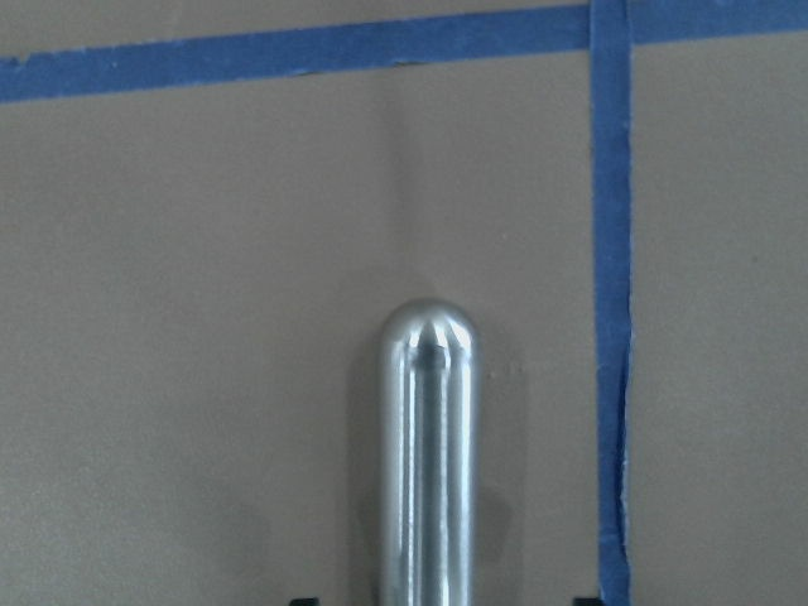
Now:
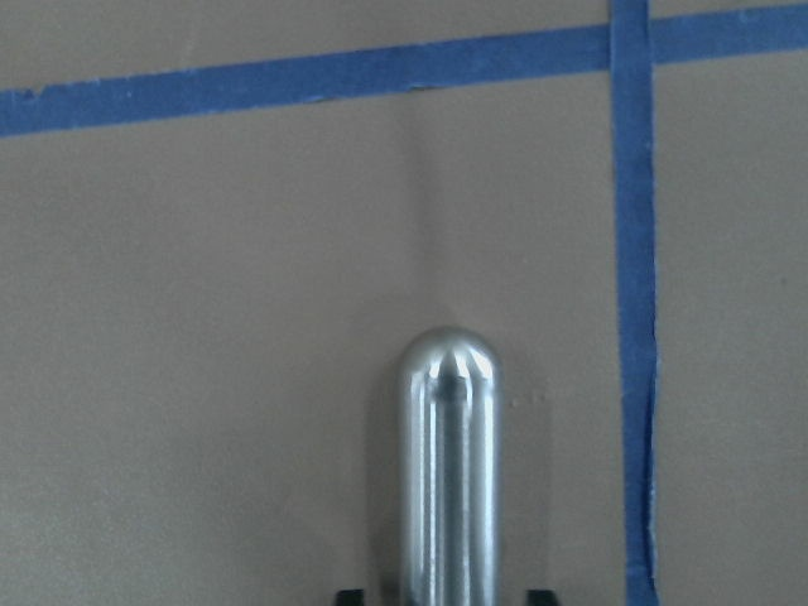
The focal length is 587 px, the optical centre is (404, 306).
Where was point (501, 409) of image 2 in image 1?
[480, 381]
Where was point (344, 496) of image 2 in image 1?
[325, 465]
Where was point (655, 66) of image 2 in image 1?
[634, 46]
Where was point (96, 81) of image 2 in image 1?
[82, 50]
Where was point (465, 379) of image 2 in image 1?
[443, 348]
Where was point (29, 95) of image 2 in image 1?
[14, 63]
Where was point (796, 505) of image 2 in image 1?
[762, 477]
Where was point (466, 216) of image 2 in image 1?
[447, 191]
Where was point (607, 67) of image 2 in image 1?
[587, 46]
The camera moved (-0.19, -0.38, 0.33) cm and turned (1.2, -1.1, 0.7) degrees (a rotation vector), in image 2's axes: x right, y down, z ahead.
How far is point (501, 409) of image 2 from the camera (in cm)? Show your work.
Same point in image 1: (480, 381)
Lens distortion: small
Corrected for the turn = (480, 381) rotated by (-1.2, 1.1, -0.7) degrees = (493, 393)
Shift in y = 393 − 409 = -16 px
Pixels from centre = 393 − 306 = 87 px
Depth = (focal length × move down − pixels from centre × move ahead) ÷ shift = (587 × (-0.38) − 87 × 0.33) ÷ (-16) = (-223.06 − 28.71) ÷ (-16) = -251.77 ÷ (-16) = 15.7 cm
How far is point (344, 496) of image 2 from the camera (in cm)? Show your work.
Same point in image 1: (325, 465)
Lens distortion: small
Corrected for the turn = (325, 465) rotated by (-1.2, 1.1, -0.7) degrees = (338, 479)
Shift in y = 479 − 496 = -17 px
Pixels from centre = 479 − 306 = 173 px
Depth = (focal length × move down − pixels from centre × move ahead) ÷ shift = (587 × (-0.38) − 173 × 0.33) ÷ (-17) = (-223.06 − 57.09) ÷ (-17) = -280.15 ÷ (-17) = 16.5 cm
